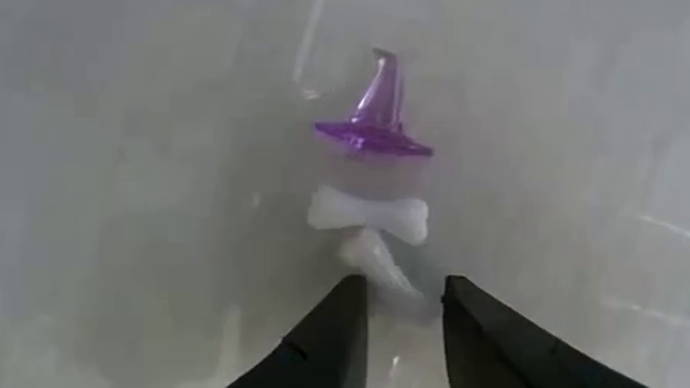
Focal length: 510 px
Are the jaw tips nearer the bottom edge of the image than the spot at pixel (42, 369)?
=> No.
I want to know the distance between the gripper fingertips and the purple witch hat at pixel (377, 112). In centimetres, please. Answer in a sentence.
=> The gap between the jaw tips and the purple witch hat at pixel (377, 112) is about 4.3 centimeters.
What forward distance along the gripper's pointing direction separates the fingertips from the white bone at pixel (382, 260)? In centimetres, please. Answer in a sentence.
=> Along where the gripper points, the separation between its tips and the white bone at pixel (382, 260) is 0.6 centimeters.
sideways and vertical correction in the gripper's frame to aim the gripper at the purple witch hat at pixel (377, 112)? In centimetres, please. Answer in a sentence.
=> The alignment correction needed for the purple witch hat at pixel (377, 112) in the gripper frame is 0.9 centimeters to the left and 4.0 centimeters up.
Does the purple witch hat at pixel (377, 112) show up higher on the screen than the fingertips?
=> Yes.
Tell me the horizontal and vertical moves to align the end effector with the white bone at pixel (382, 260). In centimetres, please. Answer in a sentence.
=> In the plane perpendicular to the gripper's axis, the tool must move to align with the white bone at pixel (382, 260) by 0.8 centimeters to the left and 0.9 centimeters up.
